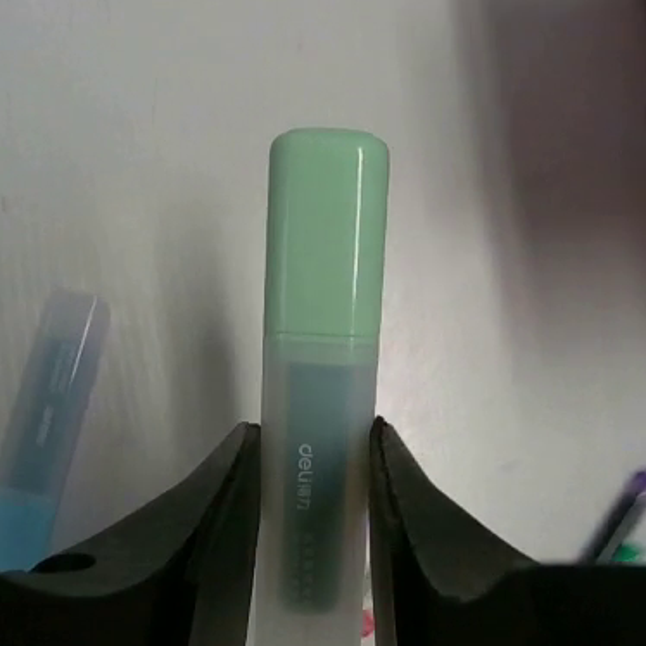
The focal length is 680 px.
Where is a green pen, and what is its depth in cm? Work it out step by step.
Pixel: (329, 173)
Opposite edges: (262, 407), (373, 411)
Apparent size = √((373 − 262)² + (411 − 407)²) = 111 px
Physical size ≈ 2.3 cm
Depth = focal length × physical size ÷ apparent size = 680 × 2.3 ÷ 111 = 14.1 cm
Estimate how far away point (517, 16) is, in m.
0.305
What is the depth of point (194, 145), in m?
0.276
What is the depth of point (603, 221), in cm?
30.2
